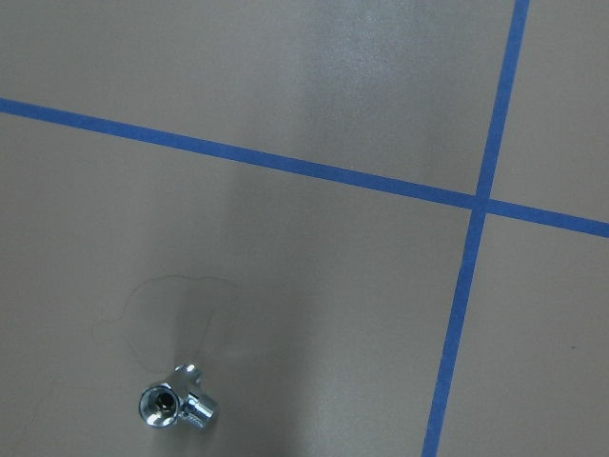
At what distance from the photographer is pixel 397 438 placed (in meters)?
0.31

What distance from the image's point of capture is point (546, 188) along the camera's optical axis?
1.026ft

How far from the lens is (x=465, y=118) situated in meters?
0.32

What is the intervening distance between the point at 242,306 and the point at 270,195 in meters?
0.08

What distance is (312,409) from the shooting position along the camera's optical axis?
1.023ft

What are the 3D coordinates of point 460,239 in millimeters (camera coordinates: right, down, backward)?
(111, 9, -313)

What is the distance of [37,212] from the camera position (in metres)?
0.32

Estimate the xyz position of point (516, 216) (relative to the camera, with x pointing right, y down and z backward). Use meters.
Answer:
(0.151, -0.007, -0.313)

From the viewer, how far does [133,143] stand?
0.32m

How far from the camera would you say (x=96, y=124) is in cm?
32.1

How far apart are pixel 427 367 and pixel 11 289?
30.5cm

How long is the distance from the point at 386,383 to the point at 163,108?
0.26 meters

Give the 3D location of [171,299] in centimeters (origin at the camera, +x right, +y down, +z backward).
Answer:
(-9.6, 5.2, -31.6)

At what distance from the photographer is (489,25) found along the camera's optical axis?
0.32m

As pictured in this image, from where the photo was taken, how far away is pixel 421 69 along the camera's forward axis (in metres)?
0.32

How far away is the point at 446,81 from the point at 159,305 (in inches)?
10.34

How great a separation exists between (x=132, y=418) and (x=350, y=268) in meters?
0.19

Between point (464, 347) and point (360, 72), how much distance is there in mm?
210
